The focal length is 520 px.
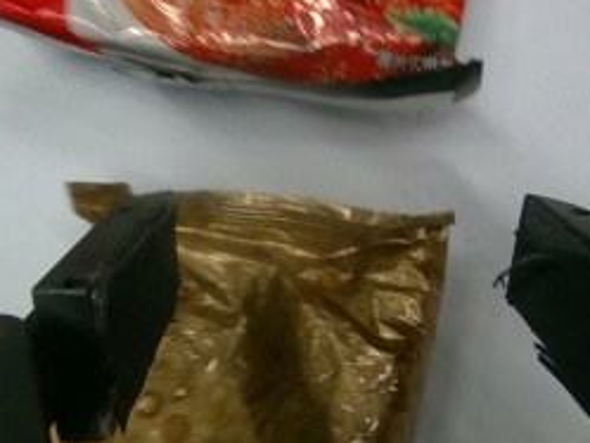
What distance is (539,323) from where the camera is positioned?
90 millimetres

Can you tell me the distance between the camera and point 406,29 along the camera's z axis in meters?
0.13

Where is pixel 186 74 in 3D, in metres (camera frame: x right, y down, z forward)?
(-0.030, -0.040, 0.139)

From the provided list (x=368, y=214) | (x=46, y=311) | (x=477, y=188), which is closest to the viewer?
(x=46, y=311)

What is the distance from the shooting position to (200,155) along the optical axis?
0.520 feet

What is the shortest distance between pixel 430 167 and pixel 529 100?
40mm

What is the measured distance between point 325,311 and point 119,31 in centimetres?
9.0

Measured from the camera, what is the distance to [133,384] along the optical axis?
0.08 meters

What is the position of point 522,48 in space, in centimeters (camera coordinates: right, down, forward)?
(7.5, -5.7, 16.7)

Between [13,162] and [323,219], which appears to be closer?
[323,219]

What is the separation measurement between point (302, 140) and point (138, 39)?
0.181ft

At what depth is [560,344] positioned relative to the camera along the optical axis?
84mm

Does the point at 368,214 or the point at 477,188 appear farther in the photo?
the point at 477,188

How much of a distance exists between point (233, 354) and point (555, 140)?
114 millimetres

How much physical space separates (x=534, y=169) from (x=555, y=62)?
0.04 m

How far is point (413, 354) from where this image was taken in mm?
110

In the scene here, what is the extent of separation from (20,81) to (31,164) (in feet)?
0.11

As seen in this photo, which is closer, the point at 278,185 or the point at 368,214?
the point at 368,214

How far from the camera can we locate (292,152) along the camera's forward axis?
0.16 metres

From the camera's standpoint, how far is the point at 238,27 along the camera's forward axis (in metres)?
0.13

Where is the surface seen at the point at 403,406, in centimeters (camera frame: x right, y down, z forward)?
(2.2, 3.8, 10.7)

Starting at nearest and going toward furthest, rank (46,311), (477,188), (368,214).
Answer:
(46,311) < (368,214) < (477,188)

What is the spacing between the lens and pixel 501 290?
139mm
